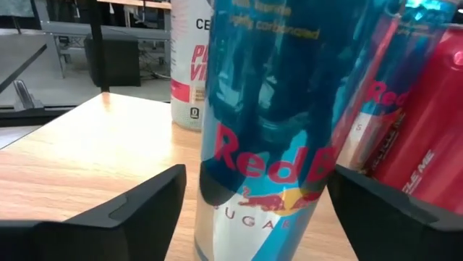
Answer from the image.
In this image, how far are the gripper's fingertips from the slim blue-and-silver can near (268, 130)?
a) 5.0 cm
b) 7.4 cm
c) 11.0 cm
a
